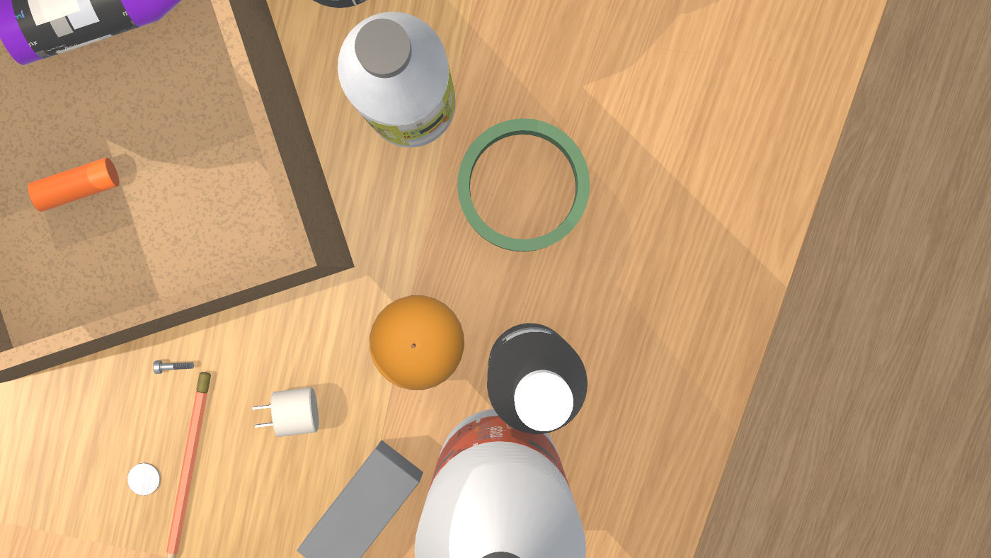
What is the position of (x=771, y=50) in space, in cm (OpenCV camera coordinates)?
(19.9, -16.4, 80.3)

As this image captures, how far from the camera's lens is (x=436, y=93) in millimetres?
661

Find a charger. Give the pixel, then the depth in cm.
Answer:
(293, 412), 77.6 cm

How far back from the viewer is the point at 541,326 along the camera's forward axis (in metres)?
0.76

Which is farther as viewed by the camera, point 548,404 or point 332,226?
point 332,226

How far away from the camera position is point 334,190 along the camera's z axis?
80.3cm

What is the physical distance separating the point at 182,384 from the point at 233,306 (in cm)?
6.7

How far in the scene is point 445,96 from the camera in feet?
2.29

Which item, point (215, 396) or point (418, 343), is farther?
point (215, 396)

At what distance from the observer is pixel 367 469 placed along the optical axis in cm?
76.4

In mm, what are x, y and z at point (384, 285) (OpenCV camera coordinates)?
(-80, 4, 803)

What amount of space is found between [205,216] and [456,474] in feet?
1.06

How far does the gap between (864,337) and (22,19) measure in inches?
47.23

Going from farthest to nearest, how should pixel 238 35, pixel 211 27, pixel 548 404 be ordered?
pixel 211 27 > pixel 238 35 > pixel 548 404

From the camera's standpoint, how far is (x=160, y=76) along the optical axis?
799 mm

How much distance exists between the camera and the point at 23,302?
2.626 feet

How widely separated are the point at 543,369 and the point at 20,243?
0.42 m

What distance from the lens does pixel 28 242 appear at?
31.50 inches
